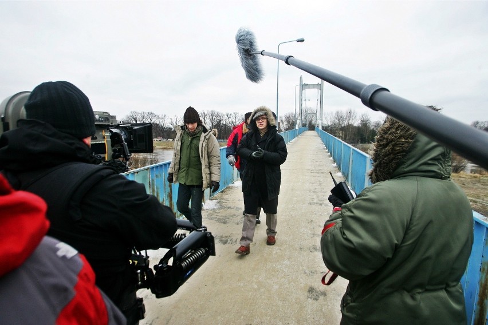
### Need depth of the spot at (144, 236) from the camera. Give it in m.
It's 1.062 m away.

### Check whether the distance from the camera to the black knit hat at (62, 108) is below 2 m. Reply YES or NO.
YES.

